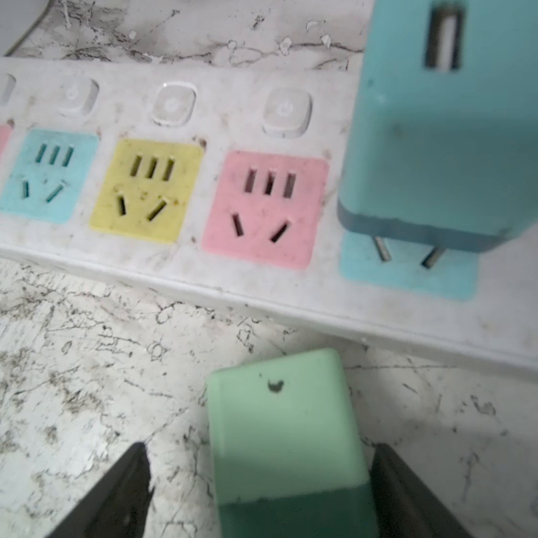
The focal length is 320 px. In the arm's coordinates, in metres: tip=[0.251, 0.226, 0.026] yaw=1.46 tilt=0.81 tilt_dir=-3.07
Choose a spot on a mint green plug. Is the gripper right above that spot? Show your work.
Mint green plug: pixel (288, 431)
Spot straight below the gripper: (265, 466)
Error right in the image ≈ 0.009 m
Error up in the image ≈ 0.009 m
Image right, in the arm's axes = (cos(yaw), sin(yaw)) = (cos(1.46), sin(1.46)) = (0.111, 0.994)
Image up, in the arm's axes = (-sin(yaw), cos(yaw)) = (-0.994, 0.111)
Move = error right × image right + error up × image up = 0.009 × (0.111, 0.994) + 0.009 × (-0.994, 0.111) = (-0.008, 0.010) m
Target = tip + move = (0.251, 0.226) + (-0.008, 0.010) = (0.243, 0.236) m
Length of the move = √((-0.008)² + 0.010²) = 0.013 m
Lined up (within 0.02 m)? 0.013 < 0.02, so yes
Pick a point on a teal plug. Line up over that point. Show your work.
Teal plug: pixel (504, 125)
Spot straight below the gripper: (265, 466)
Error right in the image ≈ 0.047 m
Error up in the image ≈ 0.051 m
Image right, in the arm's axes = (cos(yaw), sin(yaw)) = (cos(1.46), sin(1.46)) = (0.111, 0.994)
Image up, in the arm's axes = (-sin(yaw), cos(yaw)) = (-0.994, 0.111)
Move = error right × image right + error up × image up = 0.047 × (0.111, 0.994) + 0.051 × (-0.994, 0.111) = (-0.045, 0.052) m
Target = tip + move = (0.251, 0.226) + (-0.045, 0.052) = (0.206, 0.278) m
Length of the move = √((-0.045)² + 0.052²) = 0.069 m
Lined up before the move (within 0.02 m)? 0.069 ≥ 0.02, so no
